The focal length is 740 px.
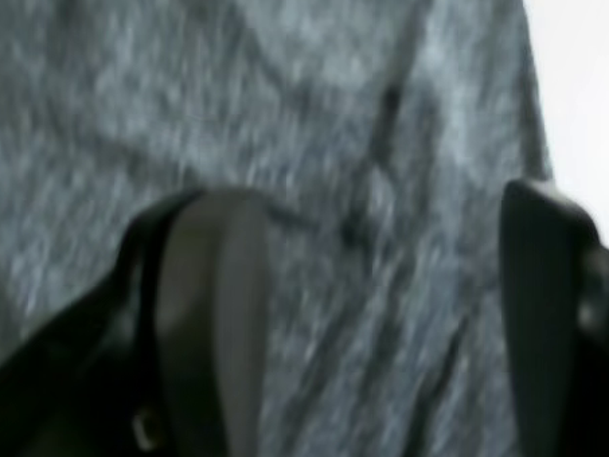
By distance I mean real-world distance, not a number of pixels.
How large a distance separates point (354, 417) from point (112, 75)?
113 mm

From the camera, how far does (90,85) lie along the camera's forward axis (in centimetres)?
20.0

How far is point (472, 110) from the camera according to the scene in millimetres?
211

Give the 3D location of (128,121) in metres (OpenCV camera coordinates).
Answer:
(-0.045, -0.028, 0.200)

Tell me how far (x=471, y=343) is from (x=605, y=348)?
0.128 meters

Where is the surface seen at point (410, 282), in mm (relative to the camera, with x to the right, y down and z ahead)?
(31, 16, 207)

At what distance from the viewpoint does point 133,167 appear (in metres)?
0.200

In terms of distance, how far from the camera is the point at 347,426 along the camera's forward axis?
8.07 inches

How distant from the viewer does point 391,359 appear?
0.677ft

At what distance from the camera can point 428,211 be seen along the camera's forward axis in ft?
0.683

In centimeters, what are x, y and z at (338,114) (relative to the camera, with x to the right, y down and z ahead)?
(1.0, -3.2, 20.7)

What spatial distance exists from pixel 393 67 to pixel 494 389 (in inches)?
3.79

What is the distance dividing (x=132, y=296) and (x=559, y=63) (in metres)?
0.169

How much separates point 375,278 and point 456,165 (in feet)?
0.132

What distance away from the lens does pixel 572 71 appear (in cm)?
21.5

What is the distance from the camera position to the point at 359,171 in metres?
0.207

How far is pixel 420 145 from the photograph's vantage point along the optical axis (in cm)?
20.9
